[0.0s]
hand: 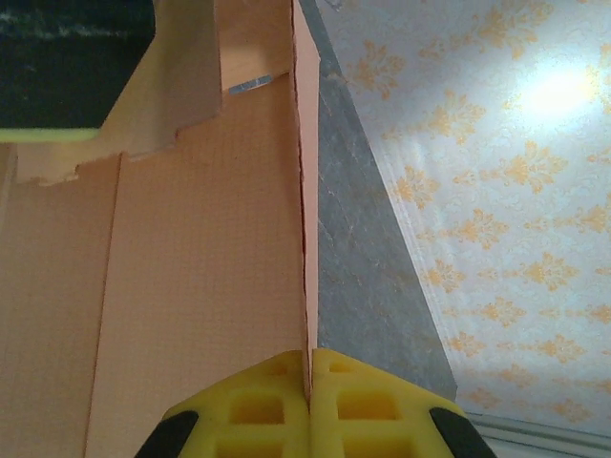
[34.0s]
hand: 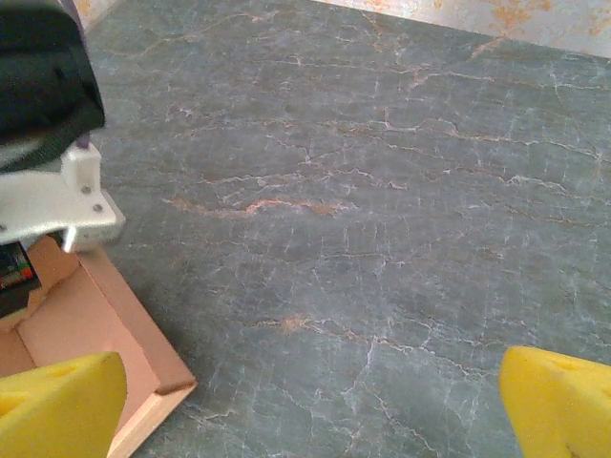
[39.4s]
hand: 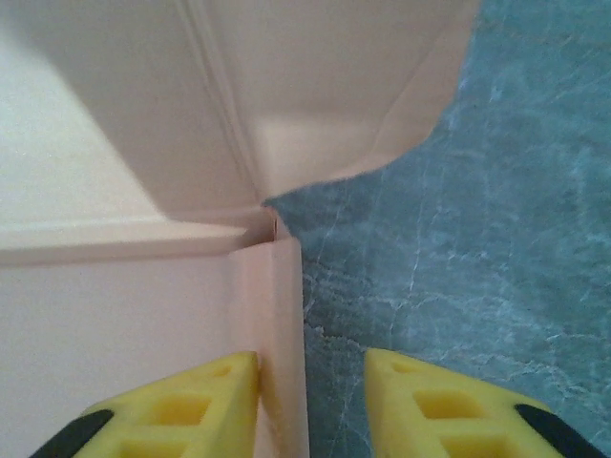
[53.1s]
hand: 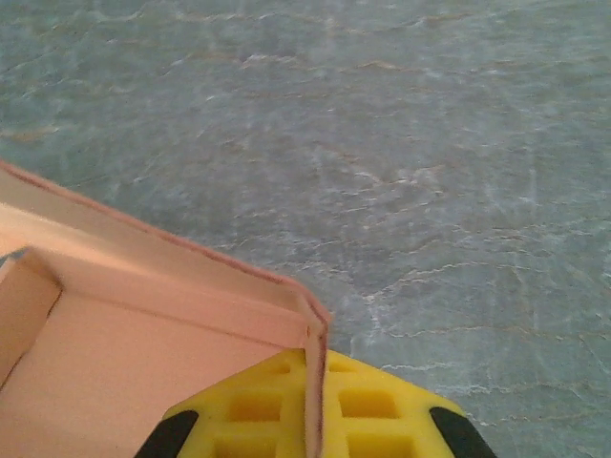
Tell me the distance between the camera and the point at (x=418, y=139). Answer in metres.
0.244 m.
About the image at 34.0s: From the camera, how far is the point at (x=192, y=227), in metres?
0.343 m.
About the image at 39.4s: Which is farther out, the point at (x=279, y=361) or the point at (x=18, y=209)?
The point at (x=18, y=209).
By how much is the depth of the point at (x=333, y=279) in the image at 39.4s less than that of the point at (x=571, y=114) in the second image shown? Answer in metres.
0.180 m.
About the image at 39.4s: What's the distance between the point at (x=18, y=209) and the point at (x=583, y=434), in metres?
0.209 m.
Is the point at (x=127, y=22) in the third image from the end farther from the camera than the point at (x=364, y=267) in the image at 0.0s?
Yep.
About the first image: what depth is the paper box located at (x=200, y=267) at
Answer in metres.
0.135 m.
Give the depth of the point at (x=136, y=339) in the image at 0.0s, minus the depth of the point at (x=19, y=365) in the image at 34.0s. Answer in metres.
-0.149 m.
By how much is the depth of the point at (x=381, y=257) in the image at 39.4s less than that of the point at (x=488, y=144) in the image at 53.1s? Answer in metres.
0.114 m.
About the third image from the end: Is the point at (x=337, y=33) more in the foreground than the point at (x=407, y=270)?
Nope.
